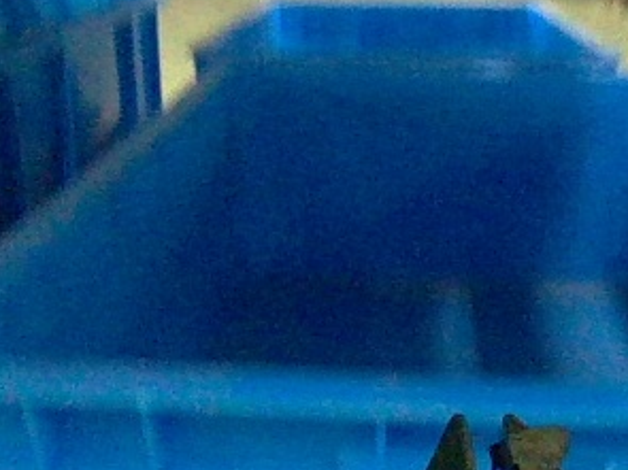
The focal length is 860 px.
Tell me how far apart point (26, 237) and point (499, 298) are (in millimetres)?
380

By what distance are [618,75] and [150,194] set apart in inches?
13.16

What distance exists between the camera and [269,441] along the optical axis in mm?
197

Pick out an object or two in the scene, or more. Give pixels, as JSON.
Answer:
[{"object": "large blue bin", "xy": [433, 400]}]

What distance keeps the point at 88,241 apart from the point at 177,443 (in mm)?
137

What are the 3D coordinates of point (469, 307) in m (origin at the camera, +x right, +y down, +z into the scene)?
(0.108, 0.050, 0.587)

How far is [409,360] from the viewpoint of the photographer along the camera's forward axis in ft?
1.747

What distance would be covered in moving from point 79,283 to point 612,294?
400 millimetres

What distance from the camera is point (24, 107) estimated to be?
0.670 metres

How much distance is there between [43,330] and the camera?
0.277m

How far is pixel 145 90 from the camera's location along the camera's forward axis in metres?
0.980

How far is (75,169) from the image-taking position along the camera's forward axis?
755 mm

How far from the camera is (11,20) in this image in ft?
2.170

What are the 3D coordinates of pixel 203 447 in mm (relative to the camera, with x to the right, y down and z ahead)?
(-25, 49, 199)

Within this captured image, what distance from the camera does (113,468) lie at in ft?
0.667
